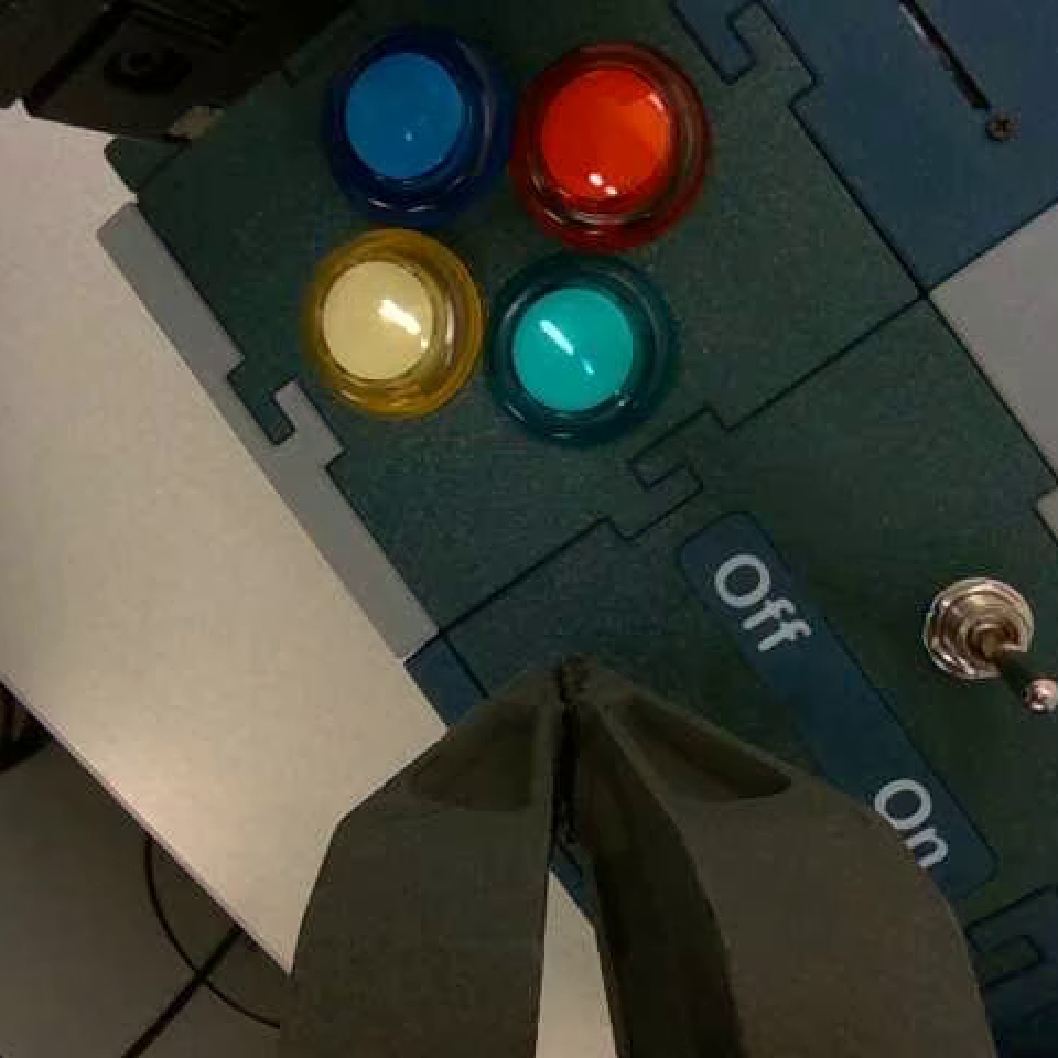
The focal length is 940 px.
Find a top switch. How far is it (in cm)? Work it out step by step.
Pixel: (981, 644)
Endpoints: (983, 680), (1020, 595)
Size in the image = √((1020 − 983)² + (680 − 595)²) = 93 px
True size ≈ 1.5 cm
Distance from the camera = focal length × true size / size in the image = 940 × 1.5 / 93 = 15.2 cm
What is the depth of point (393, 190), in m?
0.155
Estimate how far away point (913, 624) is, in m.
0.154
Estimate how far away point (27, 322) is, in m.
0.275
